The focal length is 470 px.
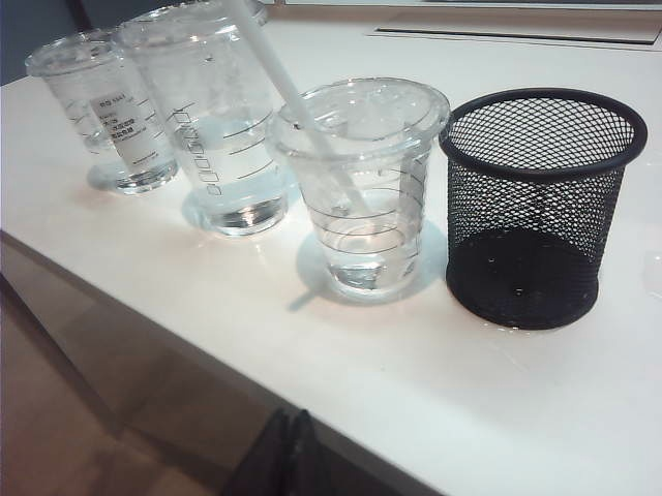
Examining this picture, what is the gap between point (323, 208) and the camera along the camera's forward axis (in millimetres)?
248

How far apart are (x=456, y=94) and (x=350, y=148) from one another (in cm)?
33.1

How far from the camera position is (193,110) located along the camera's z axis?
0.952 ft

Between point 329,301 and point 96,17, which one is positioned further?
point 96,17

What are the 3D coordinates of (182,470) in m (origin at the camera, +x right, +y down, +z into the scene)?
(-0.325, 0.473, 0.997)

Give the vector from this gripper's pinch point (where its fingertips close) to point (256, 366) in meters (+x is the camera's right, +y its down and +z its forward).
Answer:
(-0.036, 0.029, 0.163)

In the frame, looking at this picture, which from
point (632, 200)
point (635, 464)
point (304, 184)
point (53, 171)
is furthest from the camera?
point (53, 171)

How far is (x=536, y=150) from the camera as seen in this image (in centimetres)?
24.3

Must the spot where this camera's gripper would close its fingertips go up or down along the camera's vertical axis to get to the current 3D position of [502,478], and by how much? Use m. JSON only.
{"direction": "down", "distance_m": 0.059}

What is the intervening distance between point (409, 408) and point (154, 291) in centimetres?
19.1

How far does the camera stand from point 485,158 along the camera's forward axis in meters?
0.25

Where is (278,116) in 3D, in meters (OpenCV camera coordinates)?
(-0.031, -0.068, 0.247)

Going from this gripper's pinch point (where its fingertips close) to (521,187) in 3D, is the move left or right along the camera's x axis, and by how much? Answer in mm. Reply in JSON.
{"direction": "right", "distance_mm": 90}

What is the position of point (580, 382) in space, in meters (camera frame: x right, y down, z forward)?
(0.115, 0.065, 0.224)

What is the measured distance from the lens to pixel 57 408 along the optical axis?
119.6cm

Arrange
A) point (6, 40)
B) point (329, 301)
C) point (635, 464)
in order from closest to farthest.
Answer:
point (635, 464)
point (329, 301)
point (6, 40)

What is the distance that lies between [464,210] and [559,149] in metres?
0.05

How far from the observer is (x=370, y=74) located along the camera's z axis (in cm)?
58.9

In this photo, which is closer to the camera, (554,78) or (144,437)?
(554,78)

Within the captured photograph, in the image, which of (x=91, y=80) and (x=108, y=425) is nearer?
(x=91, y=80)

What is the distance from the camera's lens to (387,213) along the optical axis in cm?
24.3

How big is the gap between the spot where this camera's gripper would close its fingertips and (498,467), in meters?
0.14

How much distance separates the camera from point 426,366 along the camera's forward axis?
0.799ft

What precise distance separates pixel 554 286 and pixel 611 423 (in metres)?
0.07

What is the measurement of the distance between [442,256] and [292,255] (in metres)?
0.10

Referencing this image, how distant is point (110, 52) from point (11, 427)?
1.20 meters

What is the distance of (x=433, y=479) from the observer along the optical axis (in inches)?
7.85
